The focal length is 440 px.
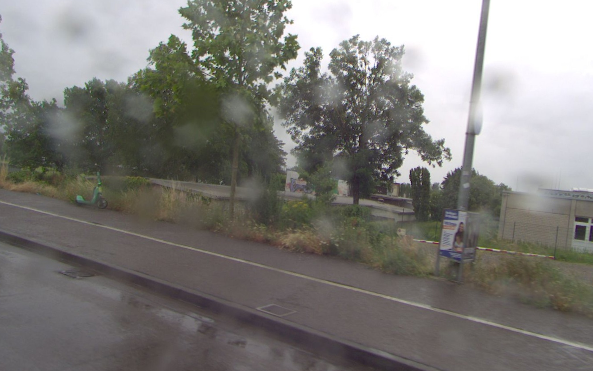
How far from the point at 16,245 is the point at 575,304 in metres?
8.98

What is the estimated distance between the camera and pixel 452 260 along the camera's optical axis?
25.7 ft

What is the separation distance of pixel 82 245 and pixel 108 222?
2.84m

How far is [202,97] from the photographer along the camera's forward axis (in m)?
10.9

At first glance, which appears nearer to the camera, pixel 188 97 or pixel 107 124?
pixel 188 97

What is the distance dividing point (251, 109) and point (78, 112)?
49320 millimetres

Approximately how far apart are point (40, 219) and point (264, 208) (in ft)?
16.6

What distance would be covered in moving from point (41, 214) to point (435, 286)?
29.7 ft

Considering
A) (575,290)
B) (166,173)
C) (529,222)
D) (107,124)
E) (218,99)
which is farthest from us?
(107,124)

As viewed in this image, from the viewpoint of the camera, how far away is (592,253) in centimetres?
3270

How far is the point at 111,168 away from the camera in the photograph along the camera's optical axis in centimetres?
5280

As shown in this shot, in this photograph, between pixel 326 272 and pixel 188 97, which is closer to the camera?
pixel 326 272

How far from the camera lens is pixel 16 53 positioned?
60.3 ft

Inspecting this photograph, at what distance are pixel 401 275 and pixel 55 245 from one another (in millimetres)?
5987

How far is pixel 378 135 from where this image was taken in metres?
37.0

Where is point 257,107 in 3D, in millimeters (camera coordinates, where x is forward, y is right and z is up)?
(12119, -1066, 2066)

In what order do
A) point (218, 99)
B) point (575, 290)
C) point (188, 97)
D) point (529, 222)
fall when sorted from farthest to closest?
point (529, 222) > point (188, 97) > point (218, 99) > point (575, 290)

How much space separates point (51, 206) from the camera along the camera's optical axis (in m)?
12.1

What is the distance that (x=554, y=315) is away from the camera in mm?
6298

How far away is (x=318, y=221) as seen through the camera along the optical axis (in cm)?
984

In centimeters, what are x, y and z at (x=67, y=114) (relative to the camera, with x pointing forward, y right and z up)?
(5150, -2662, 789)

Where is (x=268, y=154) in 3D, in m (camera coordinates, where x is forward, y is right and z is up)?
(65.06, -4.15, 4.33)

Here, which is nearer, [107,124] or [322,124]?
[322,124]
